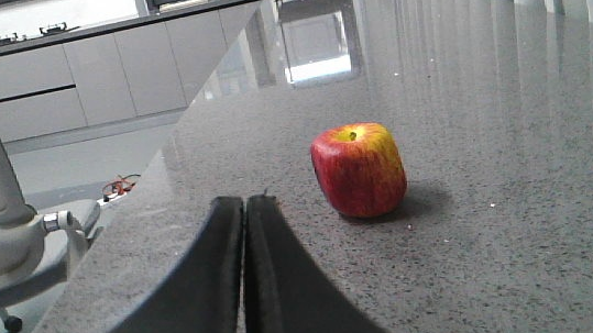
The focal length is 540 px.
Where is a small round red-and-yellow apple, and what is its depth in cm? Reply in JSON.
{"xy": [358, 164], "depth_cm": 40.1}
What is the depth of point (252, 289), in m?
0.095
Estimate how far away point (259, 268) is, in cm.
9.4
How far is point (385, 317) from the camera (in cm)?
31.2
